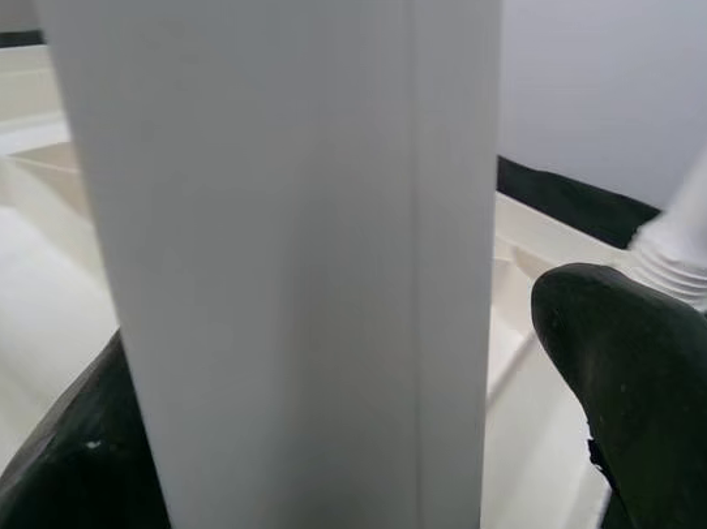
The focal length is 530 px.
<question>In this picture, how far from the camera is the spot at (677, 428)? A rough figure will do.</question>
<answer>It's roughly 0.06 m from the lens.</answer>
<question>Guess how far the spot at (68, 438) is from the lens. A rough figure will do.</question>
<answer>About 0.06 m from the camera.</answer>
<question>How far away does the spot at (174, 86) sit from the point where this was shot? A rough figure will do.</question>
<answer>Approximately 0.05 m.</answer>
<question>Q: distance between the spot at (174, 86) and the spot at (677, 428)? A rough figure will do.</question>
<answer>I'd say 0.07 m.</answer>
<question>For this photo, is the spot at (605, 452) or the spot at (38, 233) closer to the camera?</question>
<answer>The spot at (605, 452) is closest.</answer>
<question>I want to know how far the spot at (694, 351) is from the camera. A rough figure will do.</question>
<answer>The spot at (694, 351) sits about 0.07 m away.</answer>
